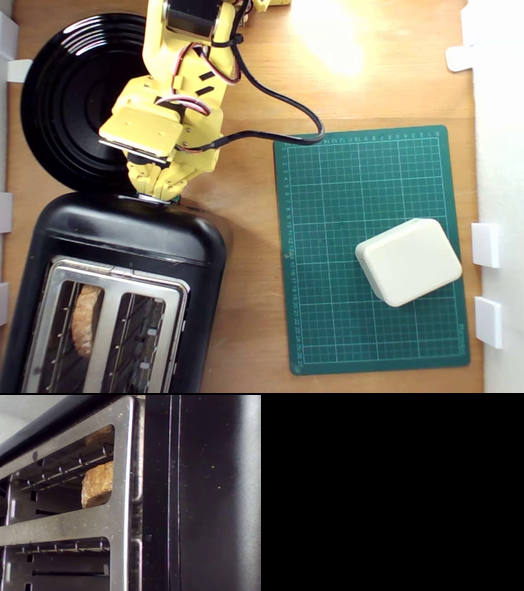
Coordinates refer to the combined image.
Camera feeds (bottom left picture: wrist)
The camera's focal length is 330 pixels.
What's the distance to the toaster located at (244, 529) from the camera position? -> 12.4cm
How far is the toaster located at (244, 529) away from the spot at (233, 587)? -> 2.0cm
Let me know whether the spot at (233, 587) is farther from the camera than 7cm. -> Yes
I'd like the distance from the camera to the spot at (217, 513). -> 13.2cm
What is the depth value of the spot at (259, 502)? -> 12.4cm
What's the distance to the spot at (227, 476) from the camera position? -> 13.3cm
